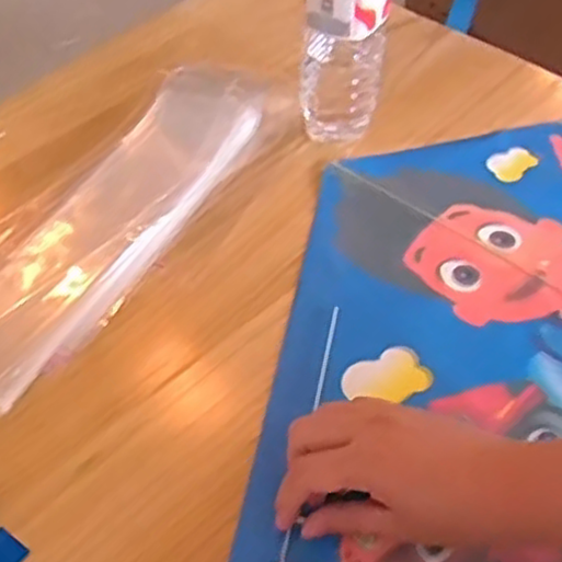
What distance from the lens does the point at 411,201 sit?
67.0 cm

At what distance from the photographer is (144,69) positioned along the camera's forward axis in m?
0.812

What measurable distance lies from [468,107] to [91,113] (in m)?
0.361

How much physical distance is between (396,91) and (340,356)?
0.322 m

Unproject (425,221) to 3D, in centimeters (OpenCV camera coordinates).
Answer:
(11.6, -4.6, 65.6)

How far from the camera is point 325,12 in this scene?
625 millimetres

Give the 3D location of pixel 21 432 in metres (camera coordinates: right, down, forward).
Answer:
(-0.178, 0.104, 0.497)

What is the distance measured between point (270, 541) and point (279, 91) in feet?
1.453

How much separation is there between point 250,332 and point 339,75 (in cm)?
24.5

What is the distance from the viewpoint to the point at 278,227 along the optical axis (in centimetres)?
66.0

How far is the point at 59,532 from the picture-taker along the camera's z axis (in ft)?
1.499

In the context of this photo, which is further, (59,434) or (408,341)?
(408,341)

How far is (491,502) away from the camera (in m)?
0.412

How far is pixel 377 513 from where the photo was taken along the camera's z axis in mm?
438

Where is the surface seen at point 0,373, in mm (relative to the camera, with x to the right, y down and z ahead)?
(-206, 68, 534)

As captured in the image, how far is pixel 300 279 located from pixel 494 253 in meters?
0.151

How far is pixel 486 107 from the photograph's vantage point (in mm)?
768

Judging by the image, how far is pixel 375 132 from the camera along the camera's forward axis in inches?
29.03

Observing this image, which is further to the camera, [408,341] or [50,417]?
[408,341]

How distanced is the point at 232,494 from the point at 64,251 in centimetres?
25.6
